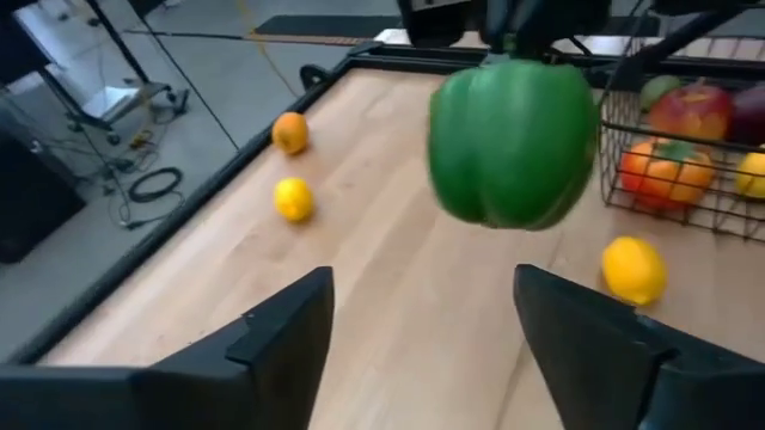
**If I want a cropped picture showing the green pepper at column 514, row 111 without the tomato at column 665, row 169, should I cut from the right or left side?**
right

**If the green pepper at column 514, row 111 and the tomato at column 665, row 169 swapped places, on which side of the green pepper at column 514, row 111 would the tomato at column 665, row 169 then be in the image, left or right?**
left

